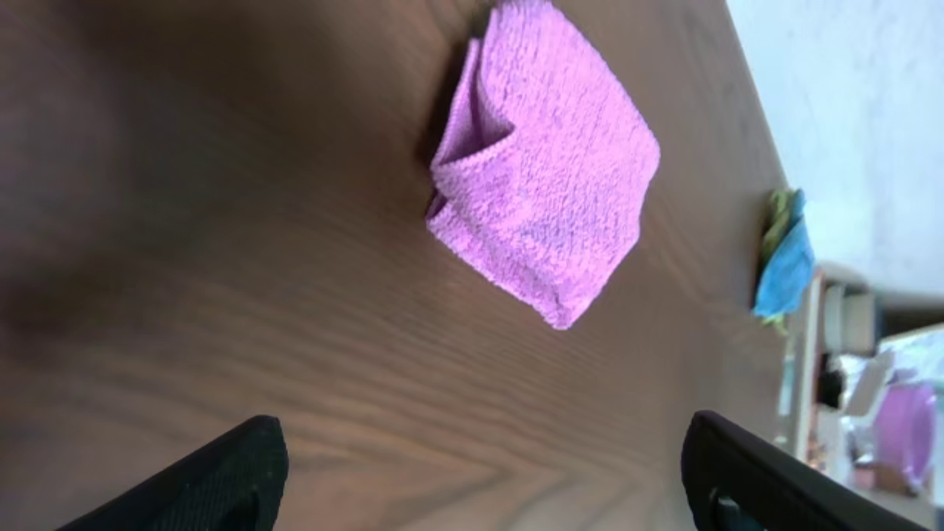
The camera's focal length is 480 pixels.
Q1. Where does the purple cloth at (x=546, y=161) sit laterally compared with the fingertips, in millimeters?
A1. For the purple cloth at (x=546, y=161): 33 mm right.

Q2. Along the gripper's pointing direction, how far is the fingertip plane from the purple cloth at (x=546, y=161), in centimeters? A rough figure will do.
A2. About 15 cm, forward only.

